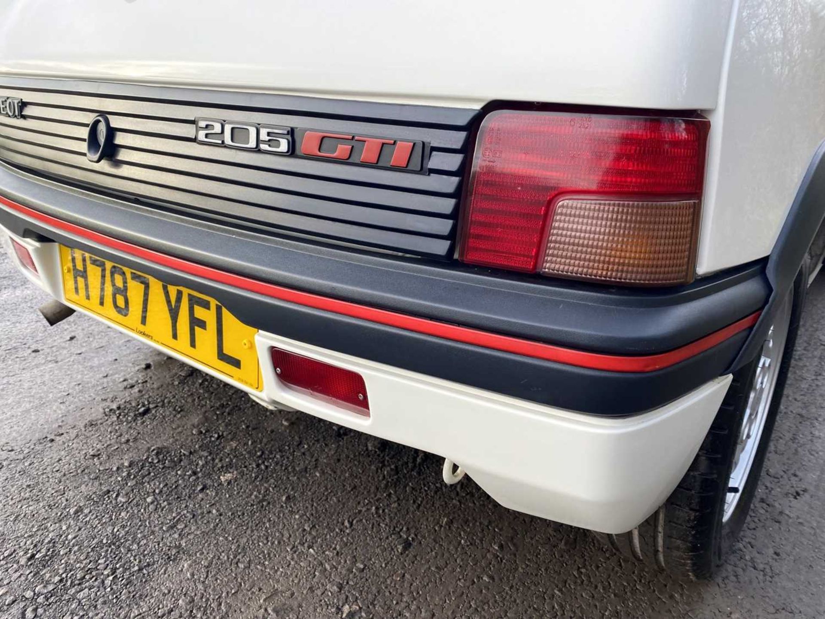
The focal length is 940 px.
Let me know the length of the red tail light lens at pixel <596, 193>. 0.9 feet
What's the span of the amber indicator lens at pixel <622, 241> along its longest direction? 0.6 feet
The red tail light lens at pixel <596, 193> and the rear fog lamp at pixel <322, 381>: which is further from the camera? the rear fog lamp
